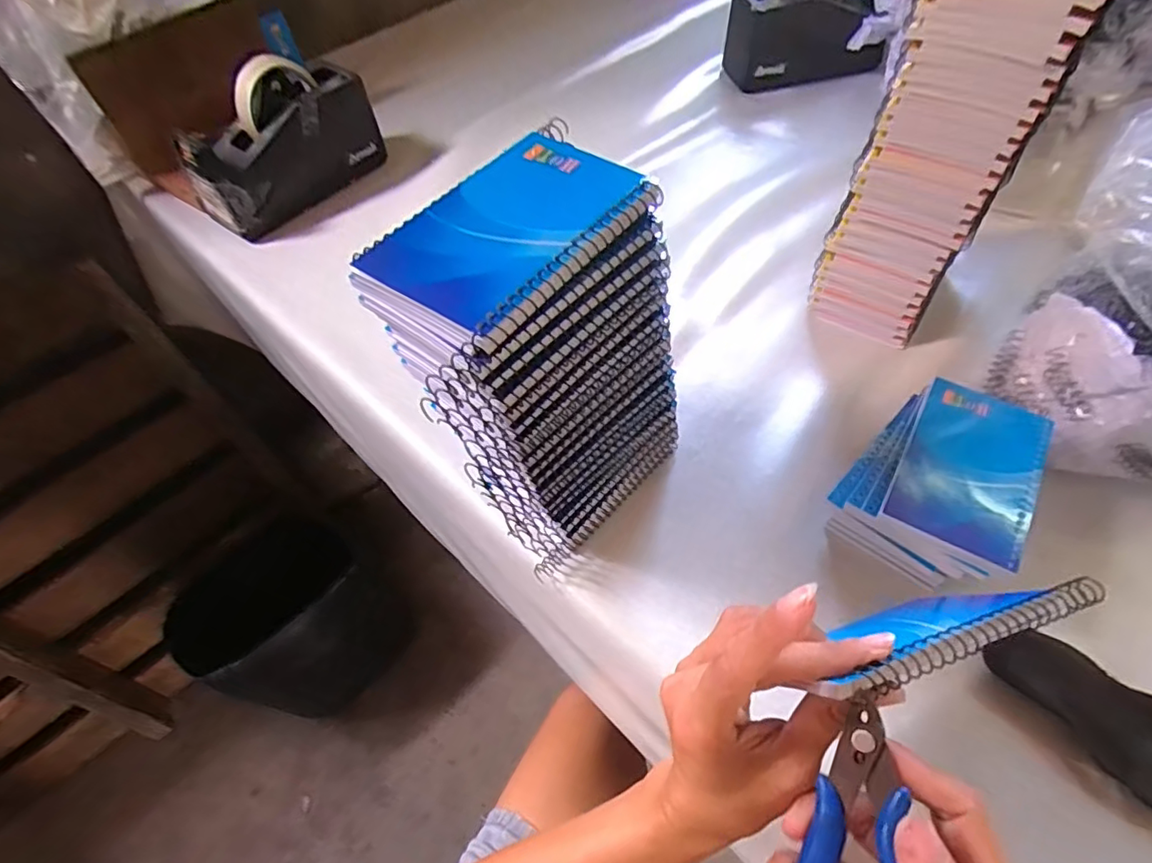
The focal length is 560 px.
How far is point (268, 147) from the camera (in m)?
0.57
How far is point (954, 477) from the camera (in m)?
0.37
